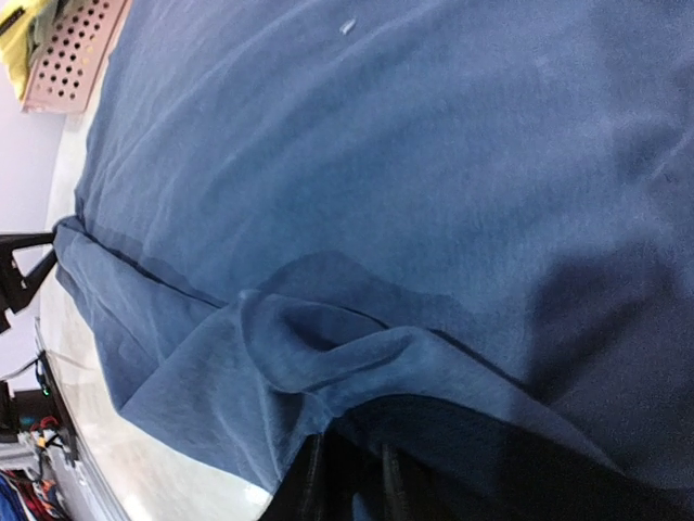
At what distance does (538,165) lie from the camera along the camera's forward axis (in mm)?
80

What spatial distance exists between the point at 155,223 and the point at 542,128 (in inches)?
7.34

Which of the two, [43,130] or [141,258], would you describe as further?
[43,130]

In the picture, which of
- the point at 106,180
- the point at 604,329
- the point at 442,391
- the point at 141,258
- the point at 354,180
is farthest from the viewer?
the point at 106,180

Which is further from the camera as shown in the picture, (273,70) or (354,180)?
(273,70)

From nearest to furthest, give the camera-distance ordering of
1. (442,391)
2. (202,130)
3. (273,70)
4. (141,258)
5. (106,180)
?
(442,391)
(273,70)
(202,130)
(141,258)
(106,180)

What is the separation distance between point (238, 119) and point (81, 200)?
0.25m

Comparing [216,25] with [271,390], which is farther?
[216,25]

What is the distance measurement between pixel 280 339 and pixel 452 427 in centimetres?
5.9

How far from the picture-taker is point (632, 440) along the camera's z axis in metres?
0.06

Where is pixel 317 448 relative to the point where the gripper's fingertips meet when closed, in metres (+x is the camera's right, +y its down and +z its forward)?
(-0.009, -0.007, -0.012)

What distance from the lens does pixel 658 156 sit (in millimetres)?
62

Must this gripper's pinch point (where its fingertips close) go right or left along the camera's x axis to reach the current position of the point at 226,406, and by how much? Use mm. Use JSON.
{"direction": "left", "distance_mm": 49}

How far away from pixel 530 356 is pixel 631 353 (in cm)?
2.5

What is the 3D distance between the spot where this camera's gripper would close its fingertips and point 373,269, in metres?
0.05

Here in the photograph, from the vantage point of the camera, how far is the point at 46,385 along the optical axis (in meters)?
0.38

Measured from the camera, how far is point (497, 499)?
7.8 centimetres

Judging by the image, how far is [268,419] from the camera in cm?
11.7

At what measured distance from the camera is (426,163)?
0.318 feet

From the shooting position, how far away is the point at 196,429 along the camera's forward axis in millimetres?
139

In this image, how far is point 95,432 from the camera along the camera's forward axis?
0.27m

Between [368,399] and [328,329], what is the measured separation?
0.081 ft

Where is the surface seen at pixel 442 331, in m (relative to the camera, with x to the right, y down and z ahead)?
(0.024, 0.019, 0.092)

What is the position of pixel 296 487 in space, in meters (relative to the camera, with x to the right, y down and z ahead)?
(-0.011, 0.047, 0.065)

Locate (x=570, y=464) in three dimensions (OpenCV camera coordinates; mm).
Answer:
(54, 50, 69)

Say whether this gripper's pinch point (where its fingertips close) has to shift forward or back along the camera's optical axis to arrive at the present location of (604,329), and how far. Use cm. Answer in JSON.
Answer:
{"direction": "back", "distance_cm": 2.4}

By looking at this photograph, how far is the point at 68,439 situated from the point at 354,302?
1.515 ft
